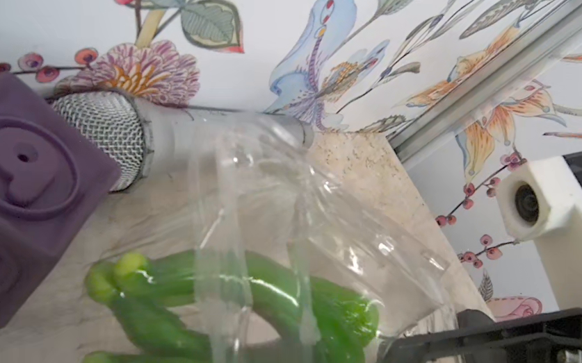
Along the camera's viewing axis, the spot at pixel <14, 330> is 6.9 inches out.
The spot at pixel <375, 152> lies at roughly 22.1 inches from the camera.
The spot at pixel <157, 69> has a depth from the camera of 9.8 inches.
